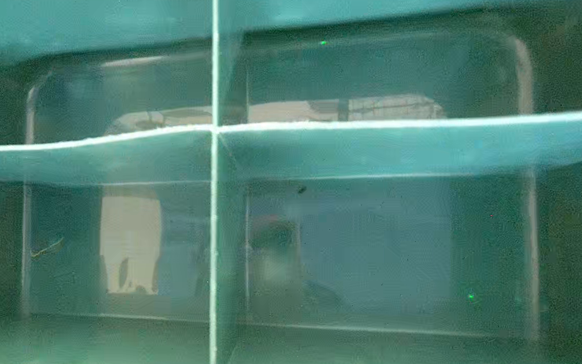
Tell me if point <534, 173> is beyond 0.1 m from the camera. yes
Compute the depth of point <458, 272> in camera coordinates. [m] 0.154 m
Find the depth of point <276, 57>. [m] 0.161 m
Length of the straight line joining point <276, 57> and point <458, 272>? [m] 0.114 m
camera to point <79, 83> distance pls
[m] 0.166 m
